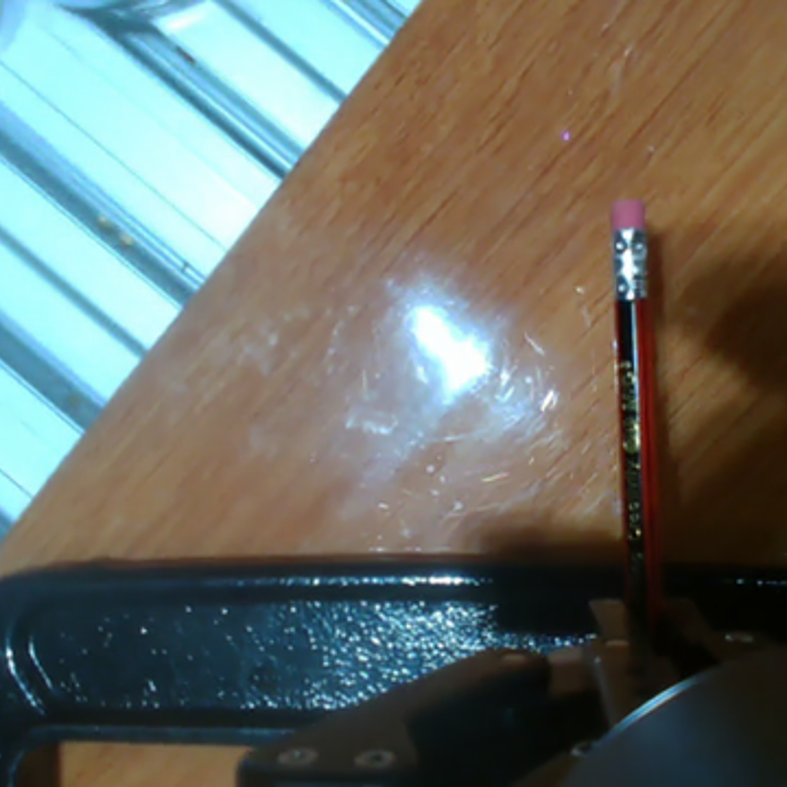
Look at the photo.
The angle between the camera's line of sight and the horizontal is 80°.
